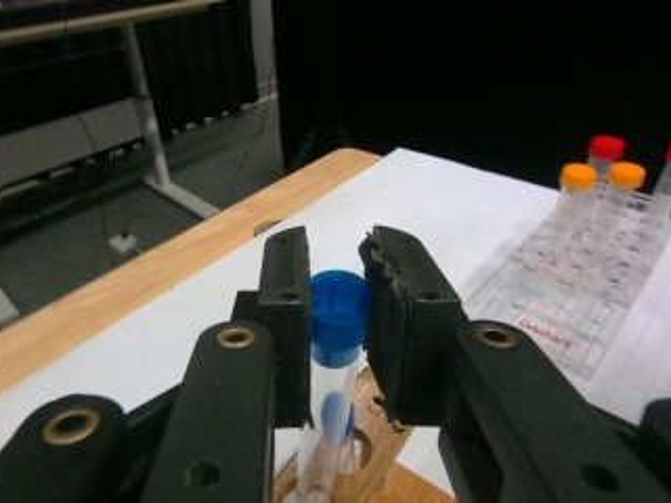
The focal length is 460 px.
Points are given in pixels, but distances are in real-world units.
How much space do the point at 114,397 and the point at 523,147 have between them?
99.4cm

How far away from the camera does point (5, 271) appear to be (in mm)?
1401

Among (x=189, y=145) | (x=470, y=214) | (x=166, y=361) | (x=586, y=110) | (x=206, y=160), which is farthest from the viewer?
(x=189, y=145)

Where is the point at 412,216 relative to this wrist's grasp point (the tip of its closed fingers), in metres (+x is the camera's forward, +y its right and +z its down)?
(0.406, 0.085, -0.046)

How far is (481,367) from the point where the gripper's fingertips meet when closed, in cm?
5.4

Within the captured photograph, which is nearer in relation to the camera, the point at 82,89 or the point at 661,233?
the point at 661,233

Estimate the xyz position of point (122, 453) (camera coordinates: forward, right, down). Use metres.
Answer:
(0.056, -0.027, 0.026)

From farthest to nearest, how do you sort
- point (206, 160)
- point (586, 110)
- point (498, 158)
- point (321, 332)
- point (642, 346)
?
point (206, 160)
point (498, 158)
point (586, 110)
point (642, 346)
point (321, 332)

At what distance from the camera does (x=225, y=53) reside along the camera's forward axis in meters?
2.325

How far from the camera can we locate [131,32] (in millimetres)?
1496

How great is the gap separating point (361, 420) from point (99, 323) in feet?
0.982

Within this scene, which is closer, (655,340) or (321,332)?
(321,332)

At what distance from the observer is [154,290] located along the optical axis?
17.40 inches

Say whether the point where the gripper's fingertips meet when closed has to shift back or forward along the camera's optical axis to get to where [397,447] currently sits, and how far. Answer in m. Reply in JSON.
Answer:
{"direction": "forward", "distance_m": 0.089}

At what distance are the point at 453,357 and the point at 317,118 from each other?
1546mm

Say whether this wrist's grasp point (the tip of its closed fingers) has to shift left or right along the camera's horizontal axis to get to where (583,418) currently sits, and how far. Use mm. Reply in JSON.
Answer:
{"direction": "right", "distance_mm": 30}

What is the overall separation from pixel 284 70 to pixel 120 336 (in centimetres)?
127.6

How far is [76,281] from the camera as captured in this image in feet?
4.471

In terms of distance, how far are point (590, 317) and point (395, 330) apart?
0.317 m

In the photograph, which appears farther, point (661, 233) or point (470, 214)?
point (470, 214)

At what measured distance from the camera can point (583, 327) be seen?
342mm

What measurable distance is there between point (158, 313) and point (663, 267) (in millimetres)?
463

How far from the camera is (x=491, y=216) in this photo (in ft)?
1.702

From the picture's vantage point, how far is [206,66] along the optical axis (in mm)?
2268

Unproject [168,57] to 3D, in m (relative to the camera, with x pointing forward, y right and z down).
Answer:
(2.093, -0.792, -0.921)

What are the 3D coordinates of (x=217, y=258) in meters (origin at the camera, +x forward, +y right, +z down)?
(0.483, -0.129, 0.008)

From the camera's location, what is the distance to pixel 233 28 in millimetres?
2310
